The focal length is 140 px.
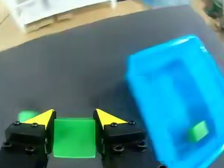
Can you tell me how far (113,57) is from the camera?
1.012 feet

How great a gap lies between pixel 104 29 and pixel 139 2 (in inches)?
59.17

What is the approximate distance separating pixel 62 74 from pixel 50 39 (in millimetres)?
121

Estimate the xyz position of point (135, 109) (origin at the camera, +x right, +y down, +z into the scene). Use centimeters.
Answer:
(4.6, 4.9, 25.9)

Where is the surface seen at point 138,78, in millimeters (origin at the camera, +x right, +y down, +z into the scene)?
(41, -8, 214)

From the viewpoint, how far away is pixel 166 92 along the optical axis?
26.6 cm

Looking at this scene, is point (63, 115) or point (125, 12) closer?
point (63, 115)

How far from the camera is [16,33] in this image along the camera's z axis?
1.273 m

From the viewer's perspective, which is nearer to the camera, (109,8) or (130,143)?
(130,143)

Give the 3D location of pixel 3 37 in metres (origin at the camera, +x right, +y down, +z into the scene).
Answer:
(-1.291, -0.524, 1.245)

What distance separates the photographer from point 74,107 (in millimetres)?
257

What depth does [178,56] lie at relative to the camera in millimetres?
282

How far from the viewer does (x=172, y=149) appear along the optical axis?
220 millimetres

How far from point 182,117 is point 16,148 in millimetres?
267

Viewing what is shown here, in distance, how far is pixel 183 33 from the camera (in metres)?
0.347

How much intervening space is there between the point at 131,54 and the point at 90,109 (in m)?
0.154

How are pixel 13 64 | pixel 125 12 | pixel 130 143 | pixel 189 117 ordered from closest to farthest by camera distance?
pixel 130 143, pixel 189 117, pixel 13 64, pixel 125 12

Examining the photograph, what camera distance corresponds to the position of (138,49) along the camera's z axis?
0.319m

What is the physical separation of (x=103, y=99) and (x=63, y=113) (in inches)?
3.15

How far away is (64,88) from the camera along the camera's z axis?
27.3 cm

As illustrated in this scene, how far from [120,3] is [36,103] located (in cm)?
161.8

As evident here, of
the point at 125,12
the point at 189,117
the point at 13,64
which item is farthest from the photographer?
the point at 125,12

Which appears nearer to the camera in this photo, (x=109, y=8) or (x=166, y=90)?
(x=166, y=90)
